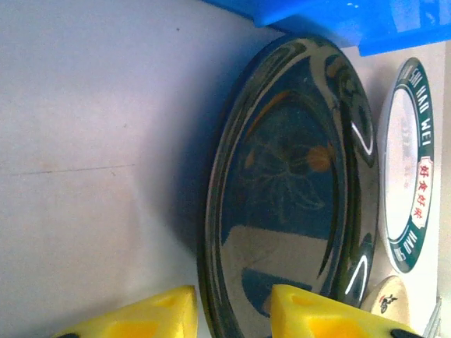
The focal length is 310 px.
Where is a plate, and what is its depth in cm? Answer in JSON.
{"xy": [405, 135], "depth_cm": 28.0}
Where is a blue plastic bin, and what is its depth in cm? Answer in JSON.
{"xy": [379, 26], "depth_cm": 12.8}
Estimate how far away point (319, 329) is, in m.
0.071
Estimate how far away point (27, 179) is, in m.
0.065
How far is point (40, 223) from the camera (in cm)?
6.8
